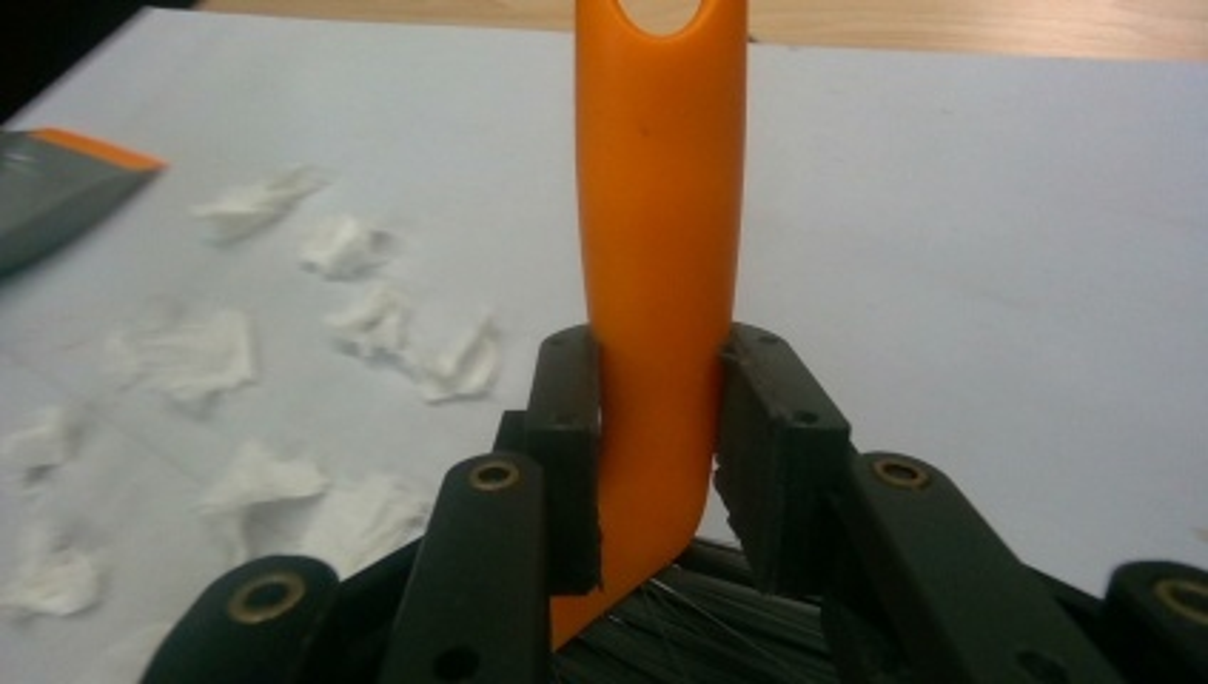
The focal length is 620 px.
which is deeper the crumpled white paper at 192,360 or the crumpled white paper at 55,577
The crumpled white paper at 192,360
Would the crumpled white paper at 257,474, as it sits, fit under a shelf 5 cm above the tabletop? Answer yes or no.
Yes
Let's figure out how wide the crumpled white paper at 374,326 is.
3.2 cm
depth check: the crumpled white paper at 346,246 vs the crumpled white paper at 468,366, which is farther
The crumpled white paper at 346,246
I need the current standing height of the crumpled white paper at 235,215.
1.8 cm
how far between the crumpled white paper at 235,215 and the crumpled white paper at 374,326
12.4 cm
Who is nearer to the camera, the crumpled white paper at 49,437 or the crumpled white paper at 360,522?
The crumpled white paper at 360,522
